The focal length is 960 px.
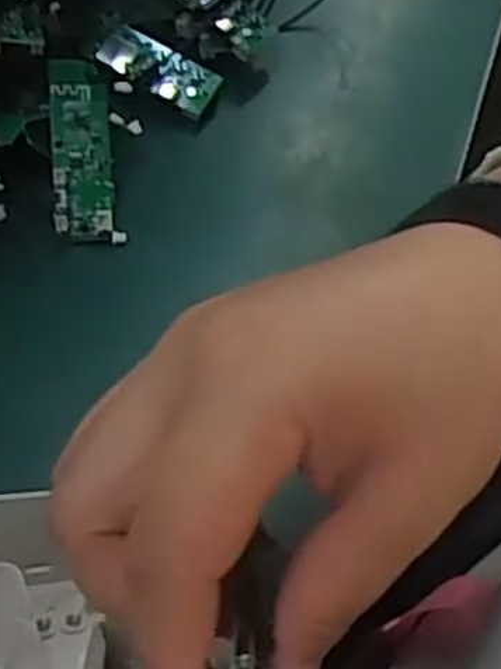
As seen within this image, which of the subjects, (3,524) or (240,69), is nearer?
(3,524)

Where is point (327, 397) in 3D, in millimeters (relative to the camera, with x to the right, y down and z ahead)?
(16, 13, 198)

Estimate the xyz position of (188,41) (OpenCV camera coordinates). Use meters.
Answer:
(-0.028, -0.134, 0.438)

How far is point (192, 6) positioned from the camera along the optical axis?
1.415 feet

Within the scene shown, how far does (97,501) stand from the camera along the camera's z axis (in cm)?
20.6

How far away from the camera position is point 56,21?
0.416 m

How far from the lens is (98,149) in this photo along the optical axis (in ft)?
1.264

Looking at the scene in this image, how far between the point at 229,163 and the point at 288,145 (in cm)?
2.9

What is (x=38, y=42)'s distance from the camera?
1.219 ft

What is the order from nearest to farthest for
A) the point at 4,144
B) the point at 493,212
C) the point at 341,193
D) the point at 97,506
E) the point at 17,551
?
the point at 97,506 < the point at 493,212 < the point at 17,551 < the point at 4,144 < the point at 341,193

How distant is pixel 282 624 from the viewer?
224mm

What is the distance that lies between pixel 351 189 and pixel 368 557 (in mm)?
239

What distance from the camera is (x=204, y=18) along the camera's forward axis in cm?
43.1

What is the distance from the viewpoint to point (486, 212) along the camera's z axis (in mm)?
238

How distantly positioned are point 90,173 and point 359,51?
0.151 meters

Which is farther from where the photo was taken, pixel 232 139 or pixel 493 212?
pixel 232 139

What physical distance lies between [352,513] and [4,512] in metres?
0.110

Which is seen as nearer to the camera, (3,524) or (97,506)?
(97,506)

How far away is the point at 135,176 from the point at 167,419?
22.5cm

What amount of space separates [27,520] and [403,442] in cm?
12.3

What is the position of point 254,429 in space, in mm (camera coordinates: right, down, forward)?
(1, 19, 194)

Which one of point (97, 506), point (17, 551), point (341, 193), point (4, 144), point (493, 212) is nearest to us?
point (97, 506)

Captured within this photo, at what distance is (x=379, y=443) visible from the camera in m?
0.202
